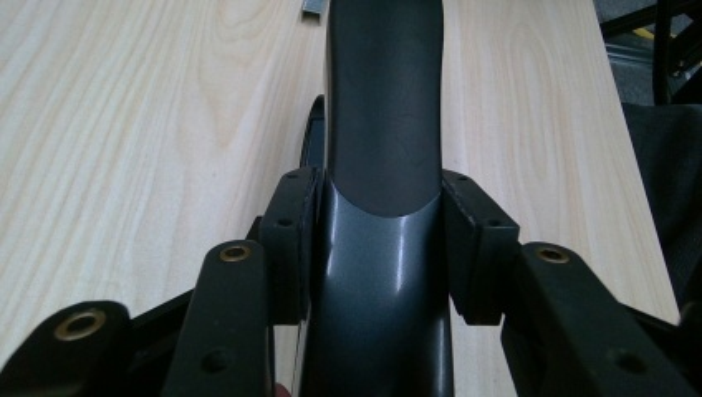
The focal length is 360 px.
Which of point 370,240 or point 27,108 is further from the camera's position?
point 27,108

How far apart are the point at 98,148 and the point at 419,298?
18.3 centimetres

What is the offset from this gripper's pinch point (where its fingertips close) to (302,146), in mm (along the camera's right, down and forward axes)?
(-36, -30, 79)

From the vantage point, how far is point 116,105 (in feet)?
0.633

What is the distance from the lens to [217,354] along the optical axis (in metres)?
0.050

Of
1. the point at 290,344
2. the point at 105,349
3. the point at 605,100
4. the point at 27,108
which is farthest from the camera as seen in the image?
the point at 605,100

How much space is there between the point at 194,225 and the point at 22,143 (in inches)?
3.88

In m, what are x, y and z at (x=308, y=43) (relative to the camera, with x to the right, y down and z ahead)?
(-0.027, -0.097, 0.225)

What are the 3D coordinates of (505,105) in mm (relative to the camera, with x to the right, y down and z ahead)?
(96, -58, 223)

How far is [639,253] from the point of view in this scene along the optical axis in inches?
7.57

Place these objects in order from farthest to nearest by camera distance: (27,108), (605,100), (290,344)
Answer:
(605,100) > (27,108) > (290,344)

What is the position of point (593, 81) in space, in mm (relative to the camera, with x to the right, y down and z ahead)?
(164, -79, 241)

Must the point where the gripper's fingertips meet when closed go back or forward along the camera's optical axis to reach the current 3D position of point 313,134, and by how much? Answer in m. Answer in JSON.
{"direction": "forward", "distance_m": 0.070}

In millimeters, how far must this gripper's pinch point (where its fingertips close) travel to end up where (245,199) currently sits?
92

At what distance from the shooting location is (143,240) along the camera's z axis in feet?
0.544

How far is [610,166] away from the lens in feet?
0.703

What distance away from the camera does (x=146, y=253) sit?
6.44 inches

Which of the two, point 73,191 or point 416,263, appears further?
point 73,191

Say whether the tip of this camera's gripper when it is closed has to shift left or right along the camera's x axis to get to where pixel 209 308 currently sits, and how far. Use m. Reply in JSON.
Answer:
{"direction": "left", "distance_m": 0.033}

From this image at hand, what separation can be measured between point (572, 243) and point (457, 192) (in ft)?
0.462

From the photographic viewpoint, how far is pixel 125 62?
0.671 ft

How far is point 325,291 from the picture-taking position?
7.9cm

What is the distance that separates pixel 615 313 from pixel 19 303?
0.206 m

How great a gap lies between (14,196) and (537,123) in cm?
28.2

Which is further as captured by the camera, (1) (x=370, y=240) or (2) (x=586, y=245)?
(2) (x=586, y=245)

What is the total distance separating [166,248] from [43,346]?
0.121 m

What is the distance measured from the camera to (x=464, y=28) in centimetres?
24.7
